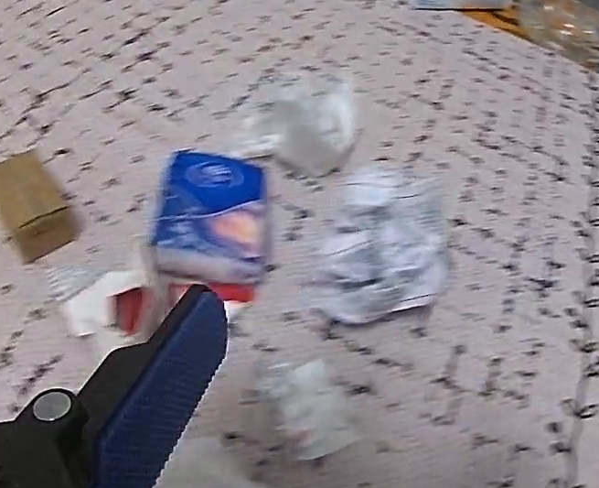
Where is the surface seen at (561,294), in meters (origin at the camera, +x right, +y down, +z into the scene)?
(0.151, 0.034, 0.305)

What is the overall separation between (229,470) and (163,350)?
0.426ft

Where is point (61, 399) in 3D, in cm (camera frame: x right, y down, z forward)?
(-3.9, 2.6, 8.3)

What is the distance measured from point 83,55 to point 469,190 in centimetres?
28.5

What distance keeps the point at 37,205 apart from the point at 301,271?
0.136 meters

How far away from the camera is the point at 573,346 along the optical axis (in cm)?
28.2

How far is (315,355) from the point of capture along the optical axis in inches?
10.22

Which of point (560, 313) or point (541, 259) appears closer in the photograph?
point (560, 313)

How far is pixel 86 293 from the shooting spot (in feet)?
0.814

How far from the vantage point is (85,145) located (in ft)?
1.037

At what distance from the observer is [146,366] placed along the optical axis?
93 mm

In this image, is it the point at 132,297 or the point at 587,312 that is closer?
the point at 132,297

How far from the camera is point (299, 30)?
0.441 meters

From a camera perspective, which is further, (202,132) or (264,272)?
(202,132)

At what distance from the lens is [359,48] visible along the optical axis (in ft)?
1.450

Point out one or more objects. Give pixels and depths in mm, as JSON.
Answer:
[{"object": "table", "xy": [461, 479], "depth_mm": 227}]

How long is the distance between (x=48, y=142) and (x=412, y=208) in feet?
0.714

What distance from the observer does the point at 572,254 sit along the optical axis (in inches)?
12.93
